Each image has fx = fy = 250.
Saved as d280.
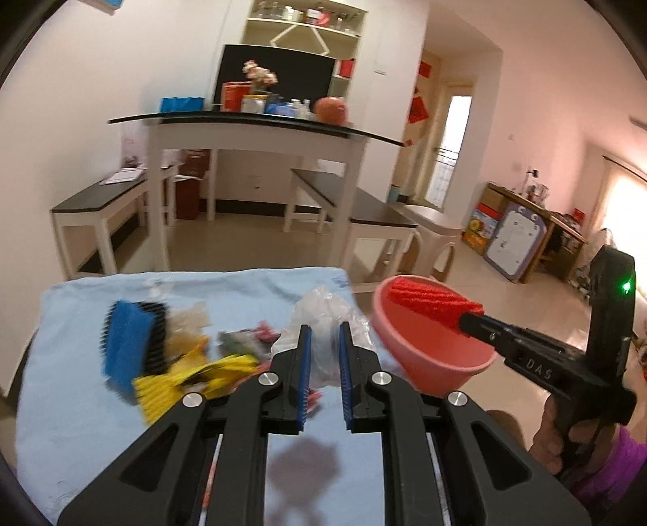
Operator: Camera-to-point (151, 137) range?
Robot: About 0.50 m
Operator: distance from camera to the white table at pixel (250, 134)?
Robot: About 0.58 m
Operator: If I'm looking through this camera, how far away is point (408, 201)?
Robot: About 3.37 m
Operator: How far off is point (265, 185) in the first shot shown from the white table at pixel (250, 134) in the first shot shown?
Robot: About 1.28 m
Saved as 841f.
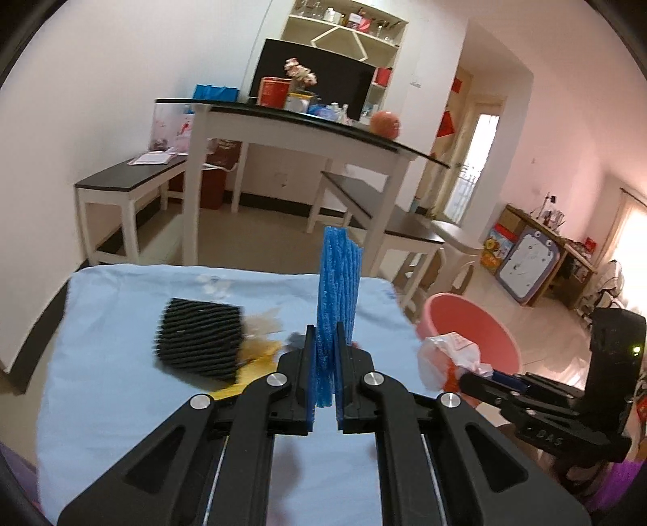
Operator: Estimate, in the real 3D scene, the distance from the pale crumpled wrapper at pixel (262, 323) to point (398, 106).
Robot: About 1.95 m
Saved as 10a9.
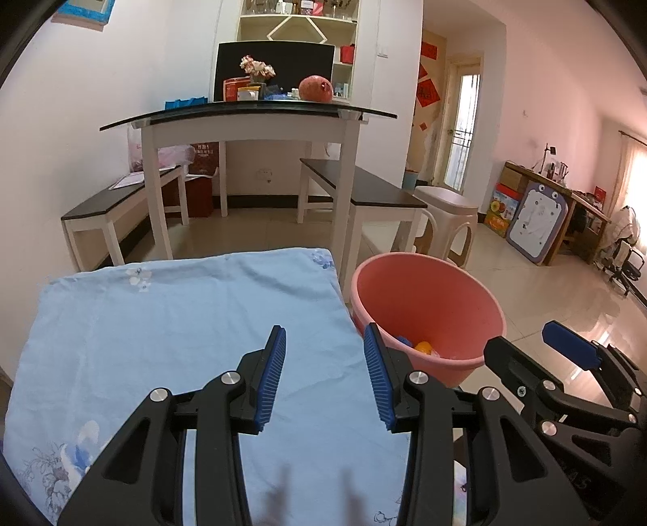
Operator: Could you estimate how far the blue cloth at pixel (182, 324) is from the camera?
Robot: About 0.26 m
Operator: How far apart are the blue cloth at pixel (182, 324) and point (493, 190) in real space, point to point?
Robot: About 2.81 m
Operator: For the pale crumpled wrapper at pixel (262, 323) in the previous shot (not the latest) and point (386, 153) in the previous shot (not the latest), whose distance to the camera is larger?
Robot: Point (386, 153) in the previous shot (not the latest)
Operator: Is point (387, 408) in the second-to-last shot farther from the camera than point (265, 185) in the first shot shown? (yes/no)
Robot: No
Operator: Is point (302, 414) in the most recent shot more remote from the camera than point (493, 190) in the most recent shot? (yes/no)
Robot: No
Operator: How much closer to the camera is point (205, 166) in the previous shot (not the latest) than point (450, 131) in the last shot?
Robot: 1.21 m
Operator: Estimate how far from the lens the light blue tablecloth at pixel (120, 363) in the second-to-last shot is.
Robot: About 0.19 m
